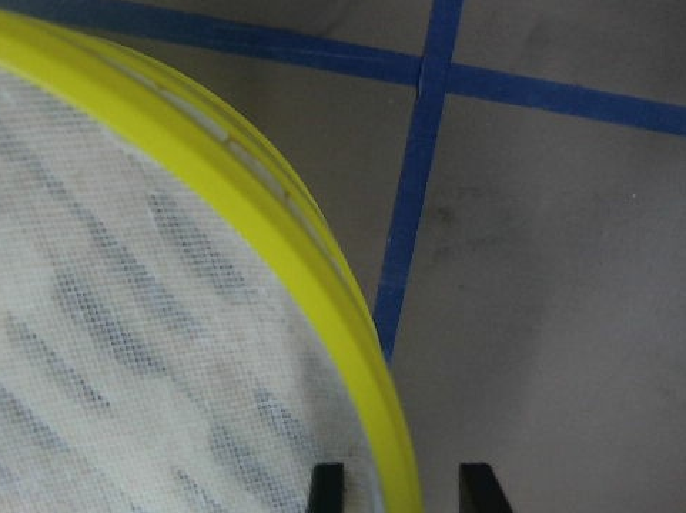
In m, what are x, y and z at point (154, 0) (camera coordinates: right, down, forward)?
(-0.059, -0.081, 0.209)

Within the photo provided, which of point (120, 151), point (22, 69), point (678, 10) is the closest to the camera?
point (22, 69)

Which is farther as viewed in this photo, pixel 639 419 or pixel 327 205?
pixel 639 419

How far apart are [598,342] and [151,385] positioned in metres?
0.17

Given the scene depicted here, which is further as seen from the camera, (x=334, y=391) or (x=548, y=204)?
(x=548, y=204)

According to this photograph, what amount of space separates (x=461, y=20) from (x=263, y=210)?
0.454 feet

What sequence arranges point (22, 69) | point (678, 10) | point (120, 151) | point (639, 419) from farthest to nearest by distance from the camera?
1. point (639, 419)
2. point (678, 10)
3. point (120, 151)
4. point (22, 69)

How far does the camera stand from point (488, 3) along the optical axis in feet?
0.71

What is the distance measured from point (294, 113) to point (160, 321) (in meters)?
0.10

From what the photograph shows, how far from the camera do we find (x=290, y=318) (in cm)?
14.1

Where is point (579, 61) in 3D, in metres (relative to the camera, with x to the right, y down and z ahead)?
(0.081, -0.067, 0.224)

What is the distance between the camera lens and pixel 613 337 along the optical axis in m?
0.25

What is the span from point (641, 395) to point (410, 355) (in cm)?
9.5

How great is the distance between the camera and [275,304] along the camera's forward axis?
14.1 centimetres

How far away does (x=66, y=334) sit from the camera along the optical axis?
0.473 feet

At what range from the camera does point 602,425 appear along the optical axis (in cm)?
25.9

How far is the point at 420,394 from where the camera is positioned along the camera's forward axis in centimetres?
25.0

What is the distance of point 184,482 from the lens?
0.15m

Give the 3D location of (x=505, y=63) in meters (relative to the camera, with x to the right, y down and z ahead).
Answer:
(0.055, -0.066, 0.222)

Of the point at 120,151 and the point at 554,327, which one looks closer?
the point at 120,151

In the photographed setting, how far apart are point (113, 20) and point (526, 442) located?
213 mm

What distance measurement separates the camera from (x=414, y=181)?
0.753 feet

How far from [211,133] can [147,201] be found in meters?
0.03
